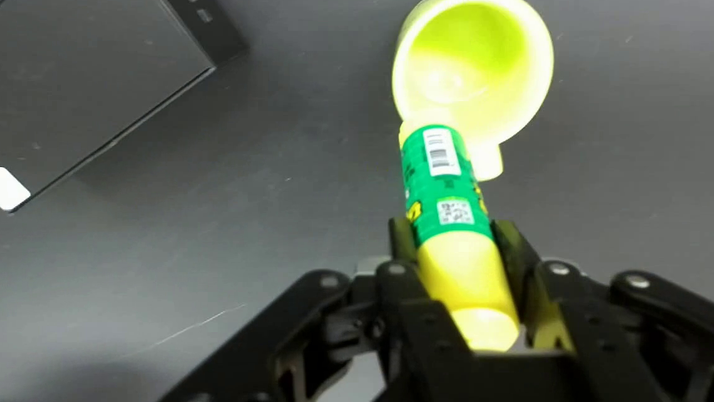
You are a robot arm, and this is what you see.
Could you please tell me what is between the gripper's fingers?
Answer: A green and yellow glue stick
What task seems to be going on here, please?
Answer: Moving a glue stick to or from a cup
How much distance separates the camera from the glue at (444, 171)? No need to be exact.
Answer: Approx. 18 cm
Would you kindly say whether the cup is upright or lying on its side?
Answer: Upright
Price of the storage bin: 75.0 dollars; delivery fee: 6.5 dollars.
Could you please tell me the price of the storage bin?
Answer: The storage bin's price is 75.0 dollars.
